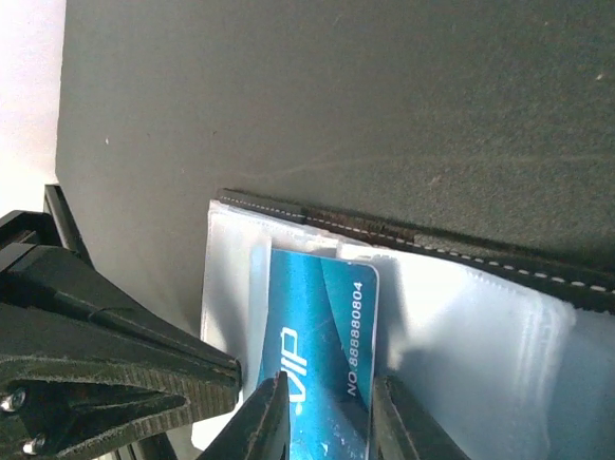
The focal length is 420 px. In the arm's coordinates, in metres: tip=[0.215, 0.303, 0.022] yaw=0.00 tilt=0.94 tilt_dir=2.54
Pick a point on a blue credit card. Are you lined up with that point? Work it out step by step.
Blue credit card: pixel (321, 317)
Spot straight below the gripper: (341, 395)
Gap right in the image ≈ -0.006 m
Gap up in the image ≈ 0.018 m
Image right, in the arm's axes = (cos(yaw), sin(yaw)) = (cos(0.00), sin(0.00)) = (1.000, 0.000)
Image up, in the arm's axes = (-sin(yaw), cos(yaw)) = (0.000, 1.000)
Move = gap right × image right + gap up × image up = -0.006 × (1.000, 0.000) + 0.018 × (0.000, 1.000) = (-0.006, 0.018) m
Target = tip + move = (0.215, 0.303) + (-0.006, 0.018) = (0.209, 0.321) m
Distance to move = √((-0.006)² + 0.018²) = 0.019 m
Lined up (within 0.02 m)? 0.019 < 0.02, so yes
